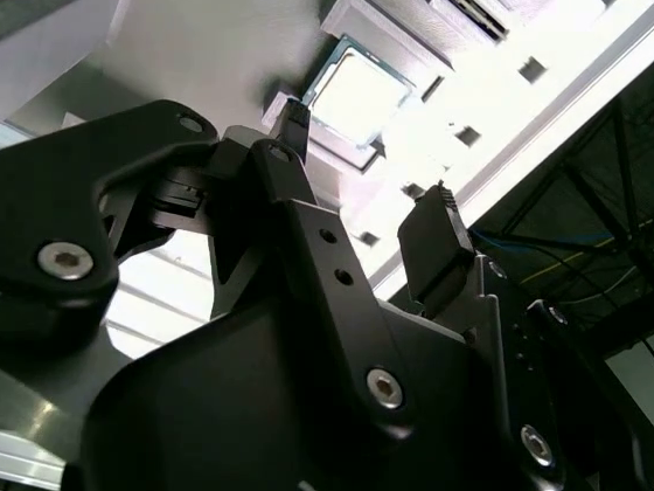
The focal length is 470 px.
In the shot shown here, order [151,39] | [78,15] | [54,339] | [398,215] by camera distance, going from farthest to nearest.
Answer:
[398,215] > [151,39] > [78,15] > [54,339]

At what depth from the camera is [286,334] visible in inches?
3.05

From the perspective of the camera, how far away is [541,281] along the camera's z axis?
1.408 metres

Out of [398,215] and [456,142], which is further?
[398,215]

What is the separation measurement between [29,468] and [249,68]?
469 millimetres

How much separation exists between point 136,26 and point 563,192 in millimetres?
1242

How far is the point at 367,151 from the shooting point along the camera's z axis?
0.218m

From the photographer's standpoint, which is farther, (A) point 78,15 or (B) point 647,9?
(B) point 647,9

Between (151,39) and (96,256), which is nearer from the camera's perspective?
(96,256)

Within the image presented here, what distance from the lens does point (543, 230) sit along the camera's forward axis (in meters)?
1.292

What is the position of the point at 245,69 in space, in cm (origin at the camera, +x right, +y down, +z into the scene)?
(-3.5, -7.6, 20.2)

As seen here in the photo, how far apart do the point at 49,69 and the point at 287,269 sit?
4.47 inches

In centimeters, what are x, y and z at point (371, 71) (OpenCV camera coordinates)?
(1.8, -7.1, 19.1)

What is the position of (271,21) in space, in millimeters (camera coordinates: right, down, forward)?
(-23, -91, 190)

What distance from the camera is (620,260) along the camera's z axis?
4.478ft

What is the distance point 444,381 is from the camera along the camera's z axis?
0.085 m

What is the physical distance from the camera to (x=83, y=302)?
0.204 feet

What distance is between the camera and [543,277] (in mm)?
1401

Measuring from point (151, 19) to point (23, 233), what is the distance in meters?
0.156

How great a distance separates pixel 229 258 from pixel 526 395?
2.79 inches

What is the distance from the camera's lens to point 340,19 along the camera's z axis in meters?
0.180

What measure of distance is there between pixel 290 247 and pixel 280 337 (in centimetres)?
2.0

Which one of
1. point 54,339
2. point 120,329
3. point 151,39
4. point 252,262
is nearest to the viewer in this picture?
point 54,339
